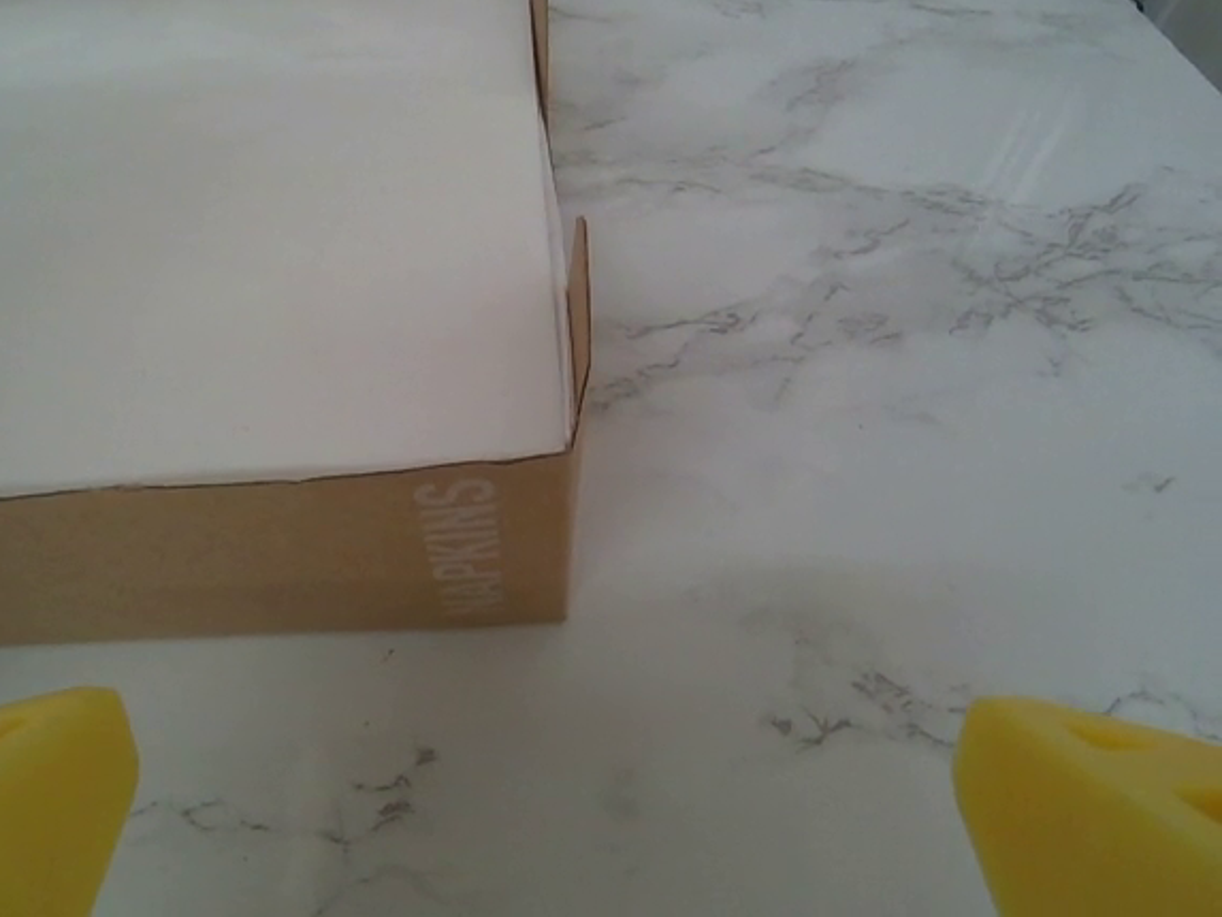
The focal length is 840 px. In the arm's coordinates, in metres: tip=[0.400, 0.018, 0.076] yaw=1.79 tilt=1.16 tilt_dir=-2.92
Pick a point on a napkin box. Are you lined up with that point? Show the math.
Napkin box: at (220, 555)
Where the gripper would land if lowered vertically: (547, 868)
Gap right in the image ~ -0.055 m
Gap up in the image ~ 0.041 m
Image right, in the arm's axes = (cos(yaw), sin(yaw)) = (cos(1.79), sin(1.79)) = (-0.217, 0.976)
Image up, in the arm's axes = (-sin(yaw), cos(yaw)) = (-0.976, -0.217)
Move = gap right * image right + gap up * image up = -0.055 * (-0.217, 0.976) + 0.041 * (-0.976, -0.217) = (-0.028, -0.063) m
New position = tip + move = (0.400, 0.018) + (-0.028, -0.063) = (0.372, -0.045) m
Length of the move = sqrt((-0.028)**2 + (-0.063)**2) = 0.069 m
Lined up (within 0.02 m)? 0.069 >= 0.02, so no
